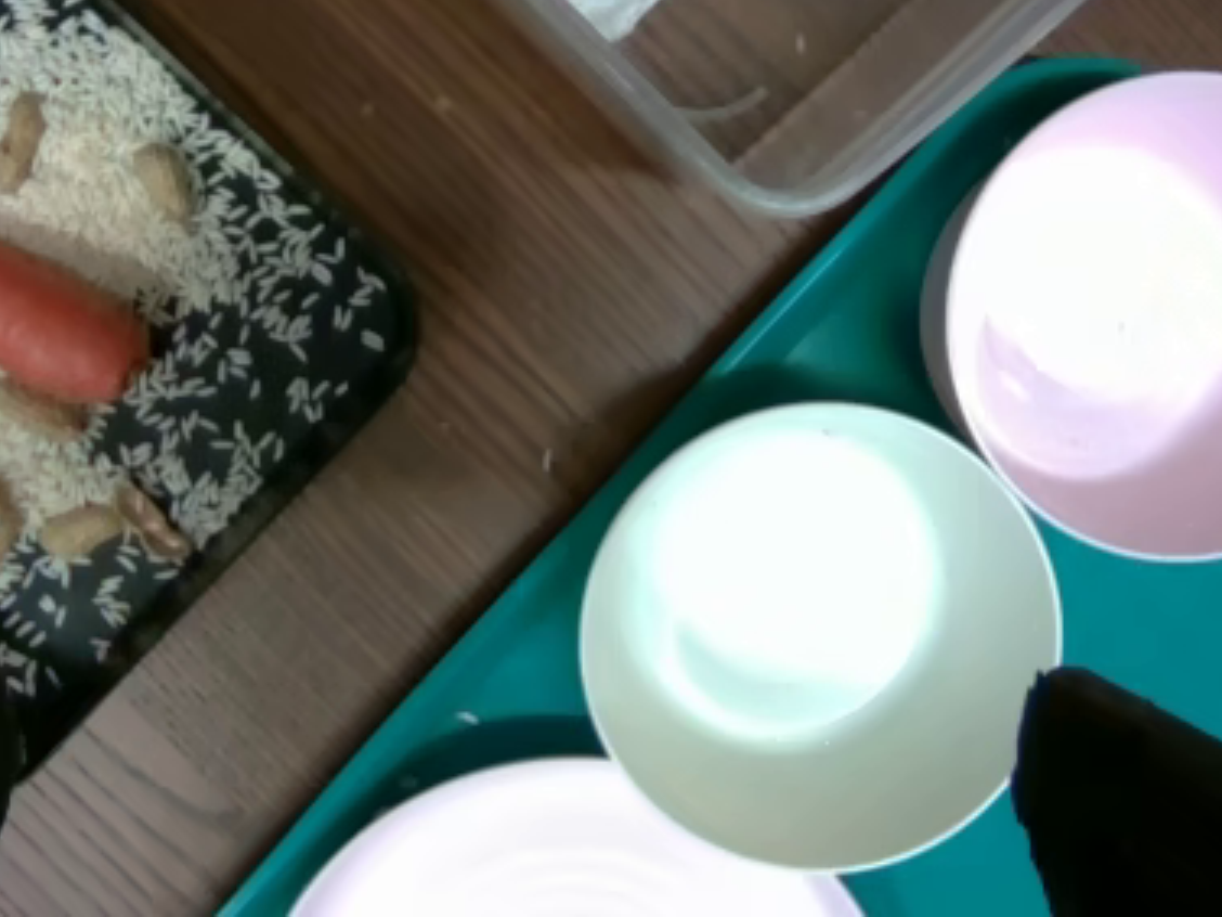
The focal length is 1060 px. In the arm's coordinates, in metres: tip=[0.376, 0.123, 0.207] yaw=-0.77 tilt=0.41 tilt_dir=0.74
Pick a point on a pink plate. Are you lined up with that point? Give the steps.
Pink plate: pixel (528, 840)
Going straight down, the gripper lands at: (497, 416)
Offset right in the picture ≈ 0.010 m
Offset up in the picture ≈ -0.123 m
Picture right, in the arm's axes = (cos(yaw), sin(yaw)) = (cos(-0.77), sin(-0.77)) = (0.718, -0.696)
Picture up, in the arm's axes = (-sin(yaw), cos(yaw)) = (0.696, 0.718)
Move = offset right × picture right + offset up × picture up = 0.010 × (0.718, -0.696) + (-0.123) × (0.696, 0.718) = (-0.078, -0.095) m
Goal = tip + move = (0.376, 0.123) + (-0.078, -0.095) = (0.298, 0.028) m
Length of the move = √((-0.078)² + (-0.095)²) = 0.123 m
Lined up (within 0.02 m)? 0.123 ≥ 0.02, so no
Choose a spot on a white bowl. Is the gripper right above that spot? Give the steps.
White bowl: pixel (823, 642)
Going straight down, the gripper lands at: (497, 416)
Offset right in the picture ≈ 0.092 m
Offset up in the picture ≈ -0.061 m
Picture right, in the arm's axes = (cos(yaw), sin(yaw)) = (cos(-0.77), sin(-0.77)) = (0.718, -0.696)
Picture up, in the arm's axes = (-sin(yaw), cos(yaw)) = (0.696, 0.718)
Move = offset right × picture right + offset up × picture up = 0.092 × (0.718, -0.696) + (-0.061) × (0.696, 0.718) = (0.024, -0.108) m
Goal = tip + move = (0.376, 0.123) + (0.024, -0.108) = (0.400, 0.015) m
Length of the move = √(0.024² + (-0.108)²) = 0.111 m
Lined up (within 0.02 m)? 0.111 ≥ 0.02, so no
